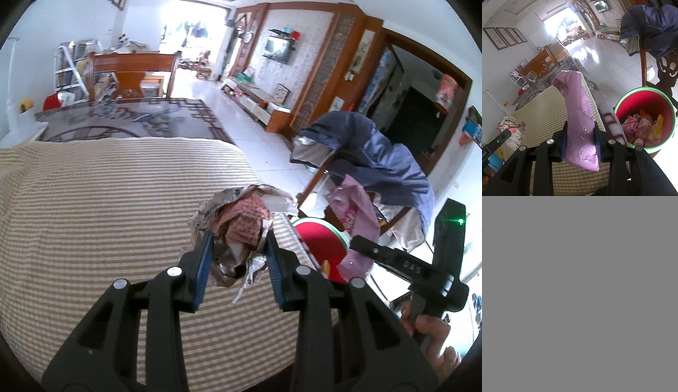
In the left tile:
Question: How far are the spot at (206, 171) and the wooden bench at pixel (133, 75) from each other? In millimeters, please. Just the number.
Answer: 607

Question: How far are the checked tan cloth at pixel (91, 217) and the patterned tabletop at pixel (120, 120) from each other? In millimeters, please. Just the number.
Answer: 366

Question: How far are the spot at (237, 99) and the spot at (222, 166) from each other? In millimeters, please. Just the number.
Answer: 3228

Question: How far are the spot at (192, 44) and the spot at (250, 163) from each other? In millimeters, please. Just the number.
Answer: 4332

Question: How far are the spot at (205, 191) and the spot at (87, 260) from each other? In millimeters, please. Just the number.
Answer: 251

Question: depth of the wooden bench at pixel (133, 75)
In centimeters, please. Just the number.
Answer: 57.9

